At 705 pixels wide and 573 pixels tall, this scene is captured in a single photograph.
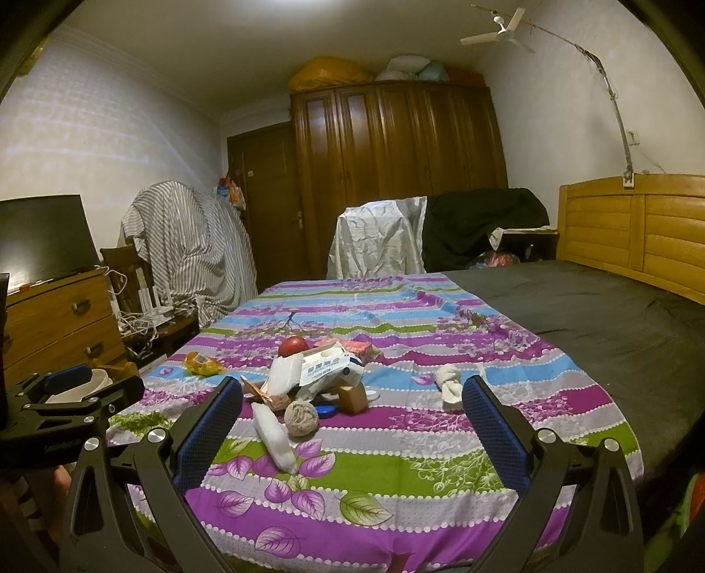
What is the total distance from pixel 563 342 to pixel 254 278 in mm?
2437

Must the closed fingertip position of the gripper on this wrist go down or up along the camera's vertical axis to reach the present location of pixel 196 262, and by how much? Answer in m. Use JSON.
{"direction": "up", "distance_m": 0.282}

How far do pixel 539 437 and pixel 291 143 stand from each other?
122.67 inches

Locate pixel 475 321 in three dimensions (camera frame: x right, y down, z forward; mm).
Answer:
(335, 55, 690)

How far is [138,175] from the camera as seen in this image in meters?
1.315

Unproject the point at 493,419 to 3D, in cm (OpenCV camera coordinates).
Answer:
(5.4, 4.5, 8.7)

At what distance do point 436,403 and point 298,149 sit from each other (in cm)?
237.3

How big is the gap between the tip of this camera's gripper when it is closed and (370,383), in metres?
0.347

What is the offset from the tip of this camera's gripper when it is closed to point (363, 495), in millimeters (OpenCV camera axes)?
(9, 173, 109)

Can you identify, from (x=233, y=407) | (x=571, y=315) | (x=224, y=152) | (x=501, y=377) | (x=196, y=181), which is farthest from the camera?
(x=224, y=152)

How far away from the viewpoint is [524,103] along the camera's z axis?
143.6cm

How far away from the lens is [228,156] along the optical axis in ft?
8.450

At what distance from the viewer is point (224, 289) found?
178.0 centimetres

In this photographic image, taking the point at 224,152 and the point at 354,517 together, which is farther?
the point at 224,152

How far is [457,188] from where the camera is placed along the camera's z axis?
2.153 m

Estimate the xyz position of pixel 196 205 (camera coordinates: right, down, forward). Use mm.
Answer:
(-1110, -682, 1597)

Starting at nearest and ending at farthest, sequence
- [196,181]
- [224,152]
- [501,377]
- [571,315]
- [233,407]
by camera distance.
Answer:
[233,407]
[501,377]
[571,315]
[196,181]
[224,152]

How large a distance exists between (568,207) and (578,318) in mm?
1200

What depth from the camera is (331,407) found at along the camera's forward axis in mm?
385

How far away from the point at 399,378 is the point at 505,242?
57.73 inches

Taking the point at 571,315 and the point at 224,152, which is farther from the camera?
the point at 224,152

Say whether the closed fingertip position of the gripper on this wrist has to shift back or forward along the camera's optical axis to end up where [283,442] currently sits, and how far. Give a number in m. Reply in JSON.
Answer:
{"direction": "forward", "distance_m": 0.161}

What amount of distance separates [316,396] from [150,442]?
0.370m

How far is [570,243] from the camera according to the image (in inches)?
50.51

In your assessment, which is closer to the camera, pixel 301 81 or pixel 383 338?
pixel 383 338

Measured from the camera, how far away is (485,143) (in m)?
2.037

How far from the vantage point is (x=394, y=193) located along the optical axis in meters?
2.177
